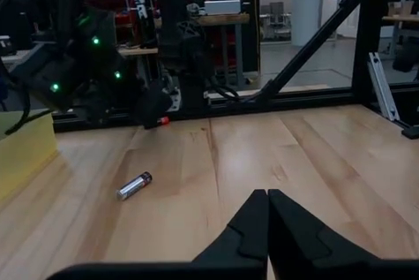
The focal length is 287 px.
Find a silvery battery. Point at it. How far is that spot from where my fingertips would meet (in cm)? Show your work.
Where the fingertips would meet: at (269, 202), depth ≈ 11.0 cm
Silvery battery: at (134, 185), depth ≈ 34.9 cm
Ahead = object depth - fingertip depth = 34.9 - 11.0 = 23.9 cm
Right of the fingertips ≈ -14.4 cm
Down from the fingertips ≈ 2.0 cm
Total distance = sqrt(ahead^2 + right^2 + down^2) = sqrt(23.9^2 + (-14.4)^2 + 2.0^2) = 28.0 cm
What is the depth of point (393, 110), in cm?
53.4
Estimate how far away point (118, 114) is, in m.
0.576
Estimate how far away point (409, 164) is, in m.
0.384
